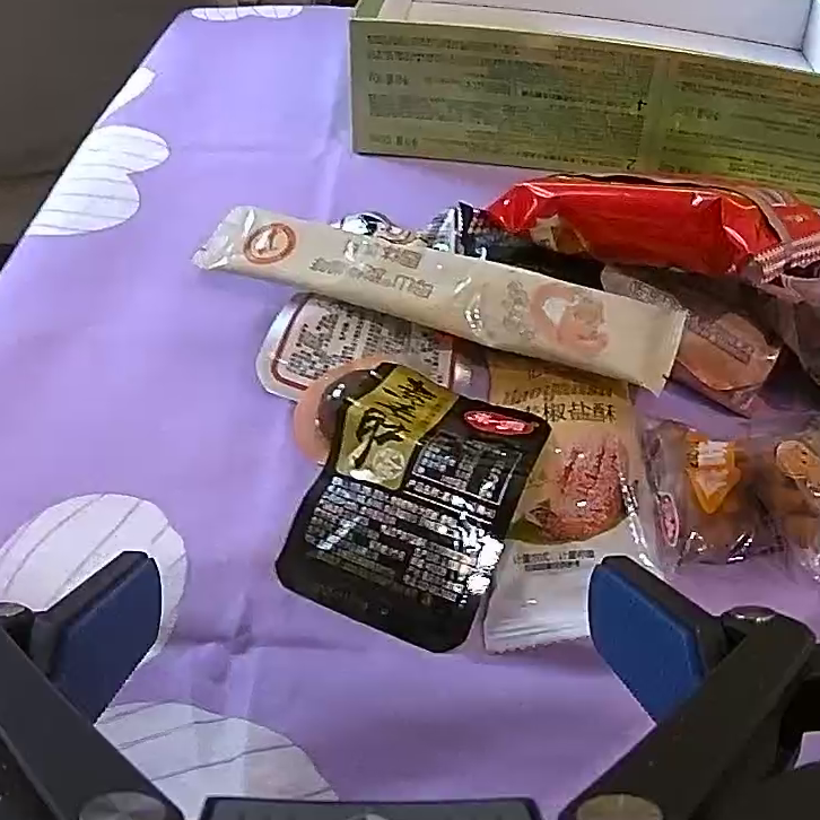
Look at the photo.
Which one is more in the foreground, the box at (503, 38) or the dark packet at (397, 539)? the dark packet
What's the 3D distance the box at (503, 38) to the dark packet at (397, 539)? 22.1 cm
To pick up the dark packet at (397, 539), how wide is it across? 5.5 cm
